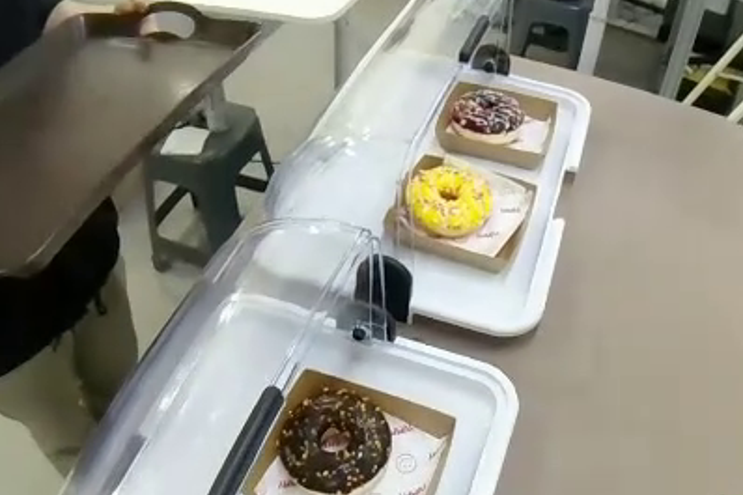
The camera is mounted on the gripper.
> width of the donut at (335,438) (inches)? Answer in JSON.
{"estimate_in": 3.6}
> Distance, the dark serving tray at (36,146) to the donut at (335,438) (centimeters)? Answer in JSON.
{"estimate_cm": 37.1}
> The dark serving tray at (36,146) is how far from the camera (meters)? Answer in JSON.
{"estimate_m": 0.497}
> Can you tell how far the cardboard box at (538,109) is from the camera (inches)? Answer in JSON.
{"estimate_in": 35.1}
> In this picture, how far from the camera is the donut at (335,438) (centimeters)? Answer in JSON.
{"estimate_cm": 54.9}
